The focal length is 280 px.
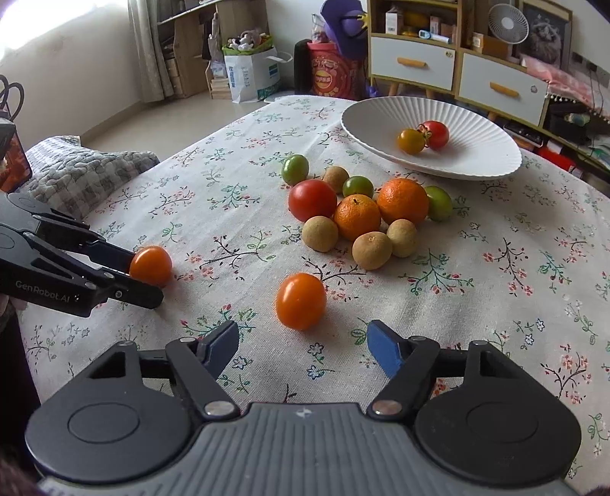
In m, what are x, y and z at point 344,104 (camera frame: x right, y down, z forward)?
(0.068, -0.256, 0.416)

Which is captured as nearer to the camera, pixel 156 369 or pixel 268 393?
pixel 156 369

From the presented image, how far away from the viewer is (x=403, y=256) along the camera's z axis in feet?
0.631

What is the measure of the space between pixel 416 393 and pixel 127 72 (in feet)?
8.149

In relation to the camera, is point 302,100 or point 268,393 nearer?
point 268,393

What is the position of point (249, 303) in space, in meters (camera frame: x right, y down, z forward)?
(-0.035, 0.029, 0.186)

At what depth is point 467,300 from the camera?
6.66 inches

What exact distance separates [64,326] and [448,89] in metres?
1.273

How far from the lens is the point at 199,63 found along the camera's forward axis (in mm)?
1661

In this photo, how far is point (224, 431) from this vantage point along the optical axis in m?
0.048

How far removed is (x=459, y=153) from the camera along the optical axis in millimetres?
278

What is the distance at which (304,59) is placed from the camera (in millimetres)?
1126

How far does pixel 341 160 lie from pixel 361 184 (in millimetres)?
75

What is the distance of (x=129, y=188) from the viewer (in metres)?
0.313

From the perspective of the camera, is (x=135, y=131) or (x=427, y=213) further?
(x=135, y=131)

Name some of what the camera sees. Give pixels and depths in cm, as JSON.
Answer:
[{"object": "grey quilted cushion", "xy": [84, 176], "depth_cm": 28.1}]

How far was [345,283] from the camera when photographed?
0.624ft

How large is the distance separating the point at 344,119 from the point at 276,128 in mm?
133
